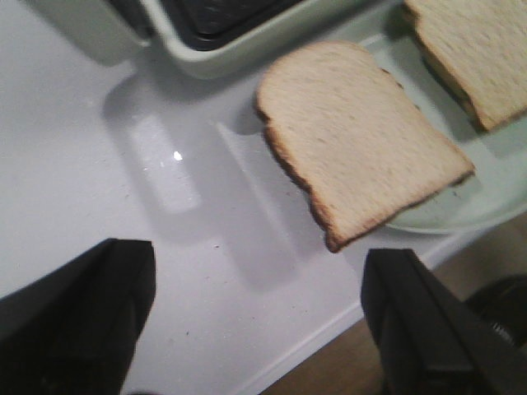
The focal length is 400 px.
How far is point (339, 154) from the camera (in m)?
0.262
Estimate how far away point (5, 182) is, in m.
0.345
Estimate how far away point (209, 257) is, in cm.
29.3
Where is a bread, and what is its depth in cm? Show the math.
Pixel: (347, 132)
Edges: (285, 168), (407, 98)
Span in the image = sqrt((407 - 285)^2 + (168 - 98)^2) = 141 px
True span: about 9.6 cm
Distance from the camera = focal length * true span / span in the image = 400 * 9.6 / 141 = 27.2 cm
